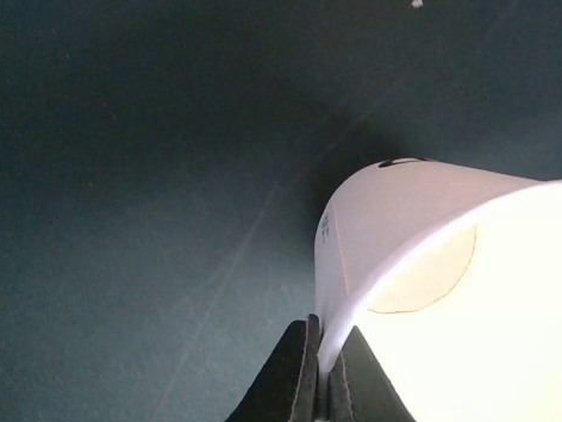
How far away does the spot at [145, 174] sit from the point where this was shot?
The spot at [145, 174] sits about 7.3 inches away.
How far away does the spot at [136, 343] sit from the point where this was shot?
The spot at [136, 343] sits about 7.7 inches away.
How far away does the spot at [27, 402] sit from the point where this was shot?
The spot at [27, 402] sits about 7.6 inches away.
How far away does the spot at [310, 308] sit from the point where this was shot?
The spot at [310, 308] sits about 8.0 inches away.
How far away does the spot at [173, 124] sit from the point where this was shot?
The spot at [173, 124] sits about 7.2 inches away.
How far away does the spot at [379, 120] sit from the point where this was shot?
The spot at [379, 120] sits about 7.7 inches away.
